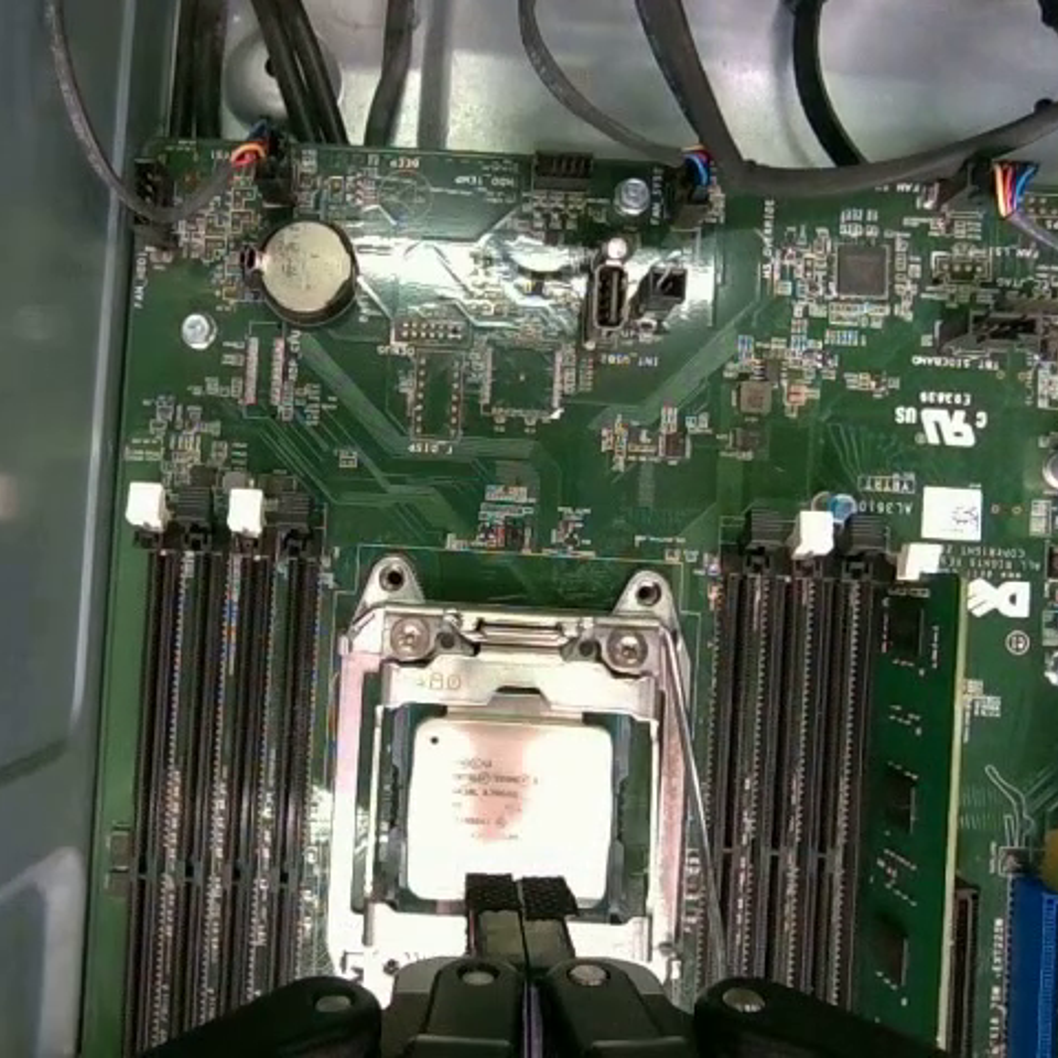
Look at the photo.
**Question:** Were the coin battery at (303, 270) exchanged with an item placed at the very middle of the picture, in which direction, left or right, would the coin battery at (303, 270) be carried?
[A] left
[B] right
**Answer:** B

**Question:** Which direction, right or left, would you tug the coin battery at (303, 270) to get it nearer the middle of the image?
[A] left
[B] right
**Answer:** B

